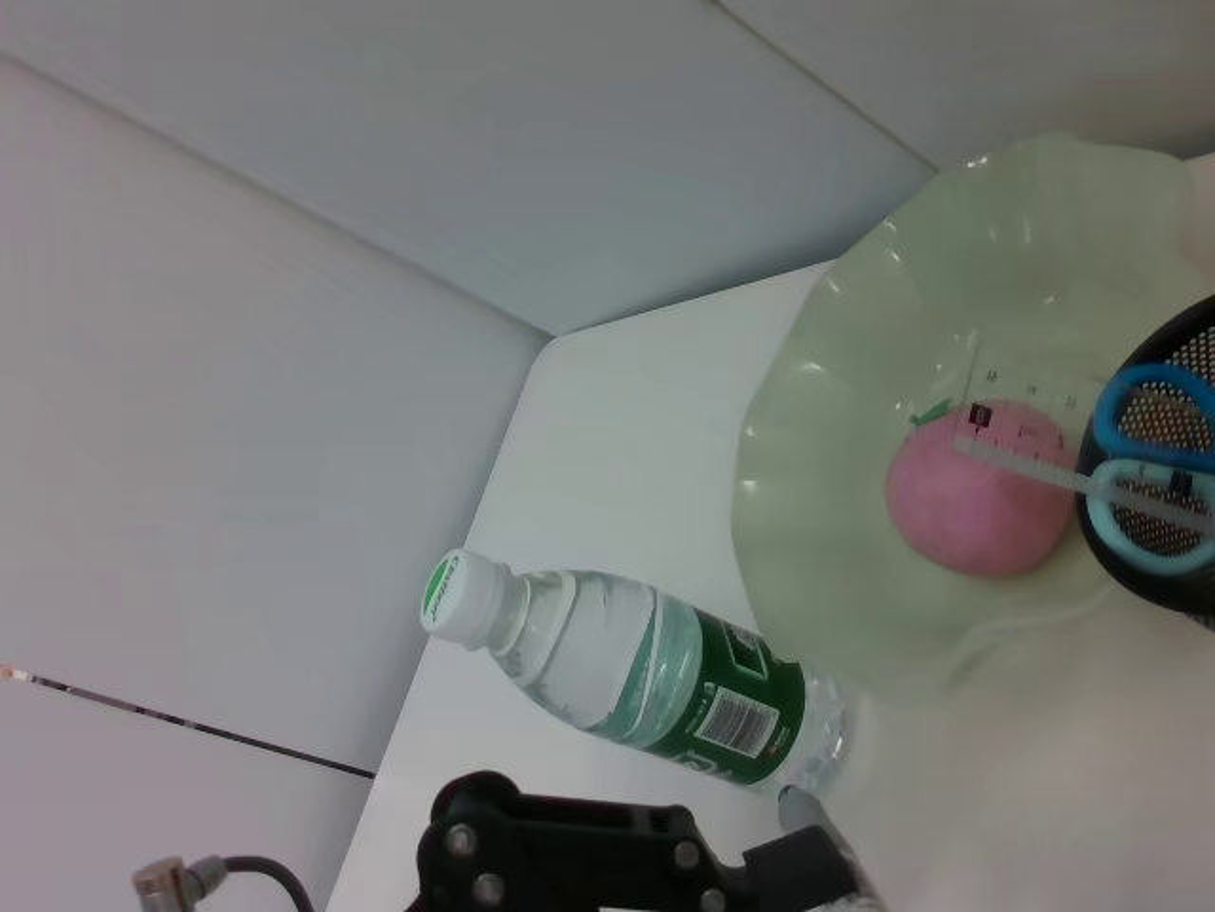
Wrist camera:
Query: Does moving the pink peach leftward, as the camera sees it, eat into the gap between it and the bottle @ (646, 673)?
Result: Yes
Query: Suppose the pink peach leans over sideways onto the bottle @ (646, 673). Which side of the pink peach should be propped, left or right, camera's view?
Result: Left
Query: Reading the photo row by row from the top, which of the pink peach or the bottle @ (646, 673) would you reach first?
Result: The pink peach
